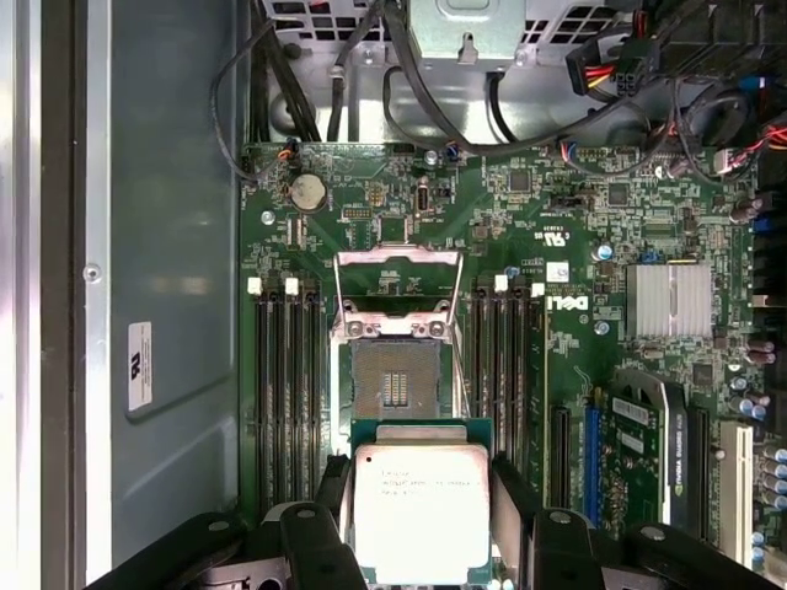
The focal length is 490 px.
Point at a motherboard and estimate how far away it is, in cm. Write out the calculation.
Location: (534, 295)
Edge pixels: (240, 336), (767, 363)
Size in pixels = √((767 − 240)² + (363 − 336)²) = 528 px
True size ≈ 30.7 cm
Distance = focal length × true size / size in pixels = 490 × 30.7 / 528 = 28.5 cm
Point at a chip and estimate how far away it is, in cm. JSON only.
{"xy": [619, 191], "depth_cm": 28.4}
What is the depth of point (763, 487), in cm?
28.6
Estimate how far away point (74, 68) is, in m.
0.131
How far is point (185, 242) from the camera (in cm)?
20.7
